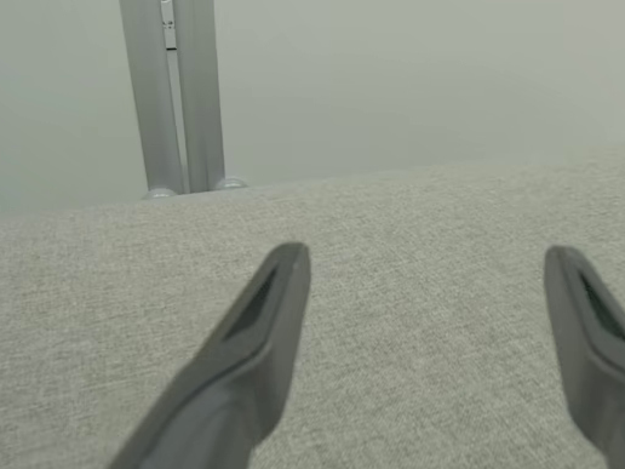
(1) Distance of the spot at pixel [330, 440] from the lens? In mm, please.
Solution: About 159 mm
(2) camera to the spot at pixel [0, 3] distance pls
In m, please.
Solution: About 0.527 m
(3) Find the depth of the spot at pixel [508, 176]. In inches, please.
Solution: About 13.4 in
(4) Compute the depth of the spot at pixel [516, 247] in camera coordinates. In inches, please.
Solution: About 9.8 in
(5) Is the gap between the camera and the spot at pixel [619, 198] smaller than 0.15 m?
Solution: No
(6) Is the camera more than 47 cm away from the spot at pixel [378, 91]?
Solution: Yes
